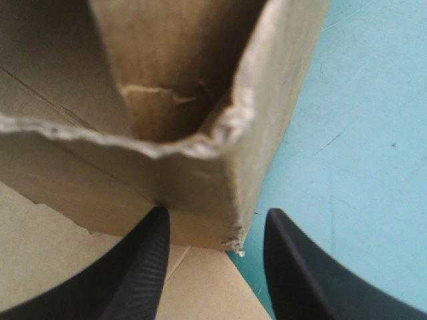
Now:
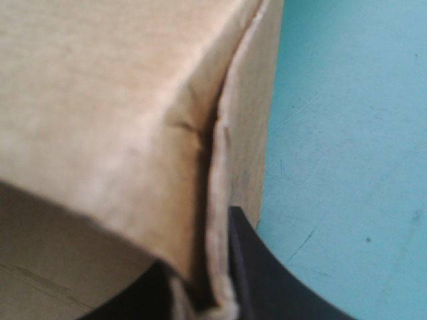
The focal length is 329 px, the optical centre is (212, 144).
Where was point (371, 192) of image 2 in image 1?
[405, 103]
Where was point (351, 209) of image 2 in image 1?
[382, 117]
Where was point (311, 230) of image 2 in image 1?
[340, 131]
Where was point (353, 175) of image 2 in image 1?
[391, 85]
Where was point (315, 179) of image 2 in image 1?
[352, 86]
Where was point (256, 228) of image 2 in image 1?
[288, 123]
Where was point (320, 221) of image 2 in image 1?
[350, 124]
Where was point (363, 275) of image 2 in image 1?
[382, 174]
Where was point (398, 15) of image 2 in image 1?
out of view
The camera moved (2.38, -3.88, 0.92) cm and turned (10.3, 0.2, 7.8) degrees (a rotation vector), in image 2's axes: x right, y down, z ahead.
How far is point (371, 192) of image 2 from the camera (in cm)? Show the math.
In image 1: (405, 103)
Lens distortion: small
Corrected for the turn = (405, 103) rotated by (-10.3, -0.2, -7.8) degrees = (398, 137)
Parallax in y = 137 - 192 = -55 px
Pixels from centre = 137 - 144 = -7 px
Depth = (focal length × move down - pixels from centre × move ahead) / parallax = (329 × (-3.88) - (-7) × 0.92) / (-55) = (-1276.52 - (-6.44)) / (-55) = -1270.08 / (-55) = 23.1 cm
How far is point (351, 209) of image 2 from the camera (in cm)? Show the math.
In image 1: (382, 117)
Lens distortion: small
Corrected for the turn = (382, 117) rotated by (-10.3, -0.2, -7.8) degrees = (379, 153)
Parallax in y = 153 - 209 = -56 px
Pixels from centre = 153 - 144 = 9 px
Depth = (focal length × move down - pixels from centre × move ahead) / parallax = (329 × (-3.88) - 9 × 0.92) / (-56) = (-1276.52 - 8.28) / (-56) = -1284.8 / (-56) = 22.9 cm
